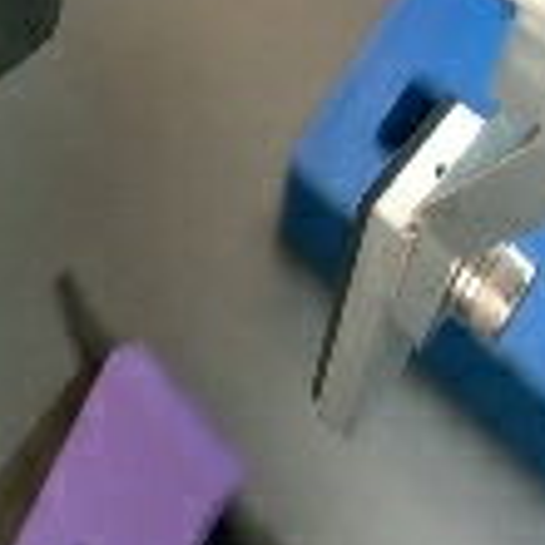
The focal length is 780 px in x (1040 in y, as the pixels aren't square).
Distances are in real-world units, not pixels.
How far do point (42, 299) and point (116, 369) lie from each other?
0.107m

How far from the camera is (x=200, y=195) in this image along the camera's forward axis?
0.371 m

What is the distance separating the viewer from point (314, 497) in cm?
32.8

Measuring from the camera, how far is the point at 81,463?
260 mm

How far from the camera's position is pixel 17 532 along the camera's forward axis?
304 millimetres

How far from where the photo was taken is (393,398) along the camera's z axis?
344mm

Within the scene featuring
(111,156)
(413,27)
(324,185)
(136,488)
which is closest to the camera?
(136,488)

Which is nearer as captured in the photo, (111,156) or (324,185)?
(324,185)

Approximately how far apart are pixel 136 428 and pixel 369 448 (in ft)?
0.396

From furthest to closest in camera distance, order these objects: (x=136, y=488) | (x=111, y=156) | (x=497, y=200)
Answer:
(x=111, y=156), (x=136, y=488), (x=497, y=200)

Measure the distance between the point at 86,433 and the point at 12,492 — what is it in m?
0.073

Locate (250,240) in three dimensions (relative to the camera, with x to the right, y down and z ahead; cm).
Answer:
(-1.1, -1.1, 36.5)

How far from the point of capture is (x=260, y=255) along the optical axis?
1.191 ft

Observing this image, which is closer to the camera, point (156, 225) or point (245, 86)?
point (156, 225)

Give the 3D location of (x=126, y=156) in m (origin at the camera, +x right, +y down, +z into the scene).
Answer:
(-0.071, -0.043, 0.375)

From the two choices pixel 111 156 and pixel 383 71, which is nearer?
pixel 383 71

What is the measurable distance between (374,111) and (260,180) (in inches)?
2.59

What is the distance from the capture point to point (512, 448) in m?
0.338

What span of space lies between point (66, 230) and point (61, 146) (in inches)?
1.40

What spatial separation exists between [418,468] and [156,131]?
16.9 cm

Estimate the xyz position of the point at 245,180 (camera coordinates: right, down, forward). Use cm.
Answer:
(-1.4, -3.3, 37.5)

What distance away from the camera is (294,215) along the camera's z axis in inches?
13.65

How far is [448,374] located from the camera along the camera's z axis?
1.109ft
